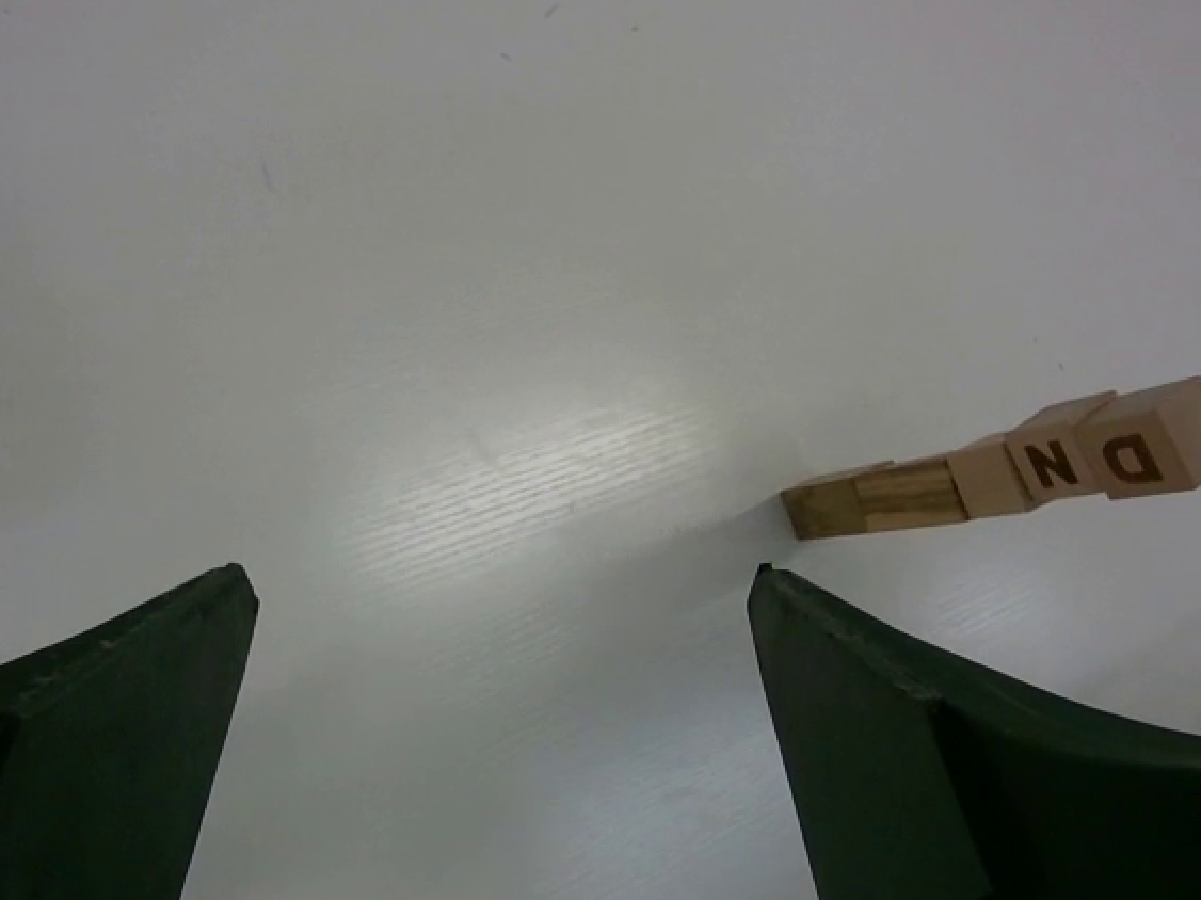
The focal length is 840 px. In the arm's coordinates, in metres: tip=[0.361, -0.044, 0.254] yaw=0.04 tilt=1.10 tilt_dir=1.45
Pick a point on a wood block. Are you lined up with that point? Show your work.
Wood block: pixel (1146, 446)
Where the gripper would land if it went straight down: (359, 631)
Error right in the picture ≈ 0.240 m
Error up in the picture ≈ 0.054 m
Picture right, in the arm's axes = (cos(yaw), sin(yaw)) = (cos(0.04), sin(0.04)) = (0.999, 0.040)
Picture up, in the arm's axes = (-sin(yaw), cos(yaw)) = (-0.040, 0.999)
Move = error right × picture right + error up × picture up = 0.240 × (0.999, 0.040) + 0.054 × (-0.040, 0.999) = (0.238, 0.064) m
New position = tip + move = (0.361, -0.044) + (0.238, 0.064) = (0.599, 0.020) m
Distance to move = √(0.238² + 0.064²) = 0.246 m
Lined up (within 0.02 m)? 0.246 ≥ 0.02, so no
